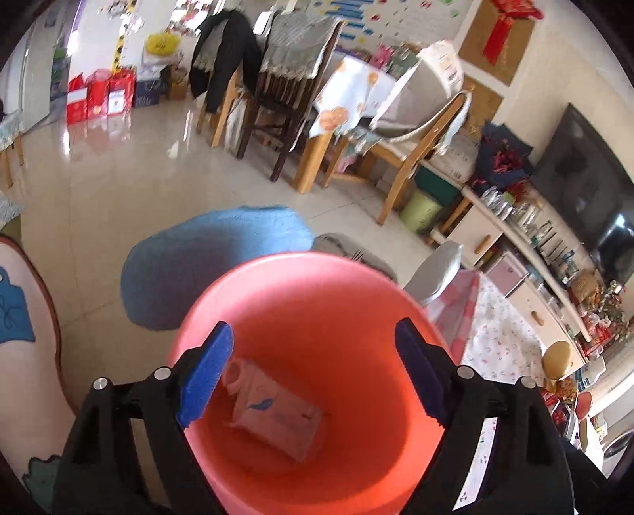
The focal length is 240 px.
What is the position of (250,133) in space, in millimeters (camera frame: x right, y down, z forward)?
(-368, -732, 1250)

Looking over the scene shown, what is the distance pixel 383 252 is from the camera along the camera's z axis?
3.906 ft

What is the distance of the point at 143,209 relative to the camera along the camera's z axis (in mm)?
849

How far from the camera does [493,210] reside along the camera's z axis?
1.056 m

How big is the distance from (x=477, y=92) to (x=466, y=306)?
1.548m

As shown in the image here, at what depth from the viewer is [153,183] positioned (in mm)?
979

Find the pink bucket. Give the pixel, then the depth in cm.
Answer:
[305, 277], 21.0 cm

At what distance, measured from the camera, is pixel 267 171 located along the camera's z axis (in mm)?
1353

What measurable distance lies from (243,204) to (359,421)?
101.9 centimetres

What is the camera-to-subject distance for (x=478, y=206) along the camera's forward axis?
1096 mm

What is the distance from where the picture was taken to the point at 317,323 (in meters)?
0.243

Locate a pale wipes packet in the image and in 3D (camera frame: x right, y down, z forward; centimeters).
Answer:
(277, 412), at (-4.7, 20.3, 27.2)

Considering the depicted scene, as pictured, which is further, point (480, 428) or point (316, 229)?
point (316, 229)

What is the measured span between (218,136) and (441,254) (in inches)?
57.11

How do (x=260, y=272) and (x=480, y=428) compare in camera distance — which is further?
(x=260, y=272)

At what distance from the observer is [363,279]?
8.36 inches

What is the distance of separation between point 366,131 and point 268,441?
1281mm

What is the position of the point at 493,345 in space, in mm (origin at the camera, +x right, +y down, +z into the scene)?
(280, 135, 282)

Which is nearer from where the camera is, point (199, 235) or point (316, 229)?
point (199, 235)
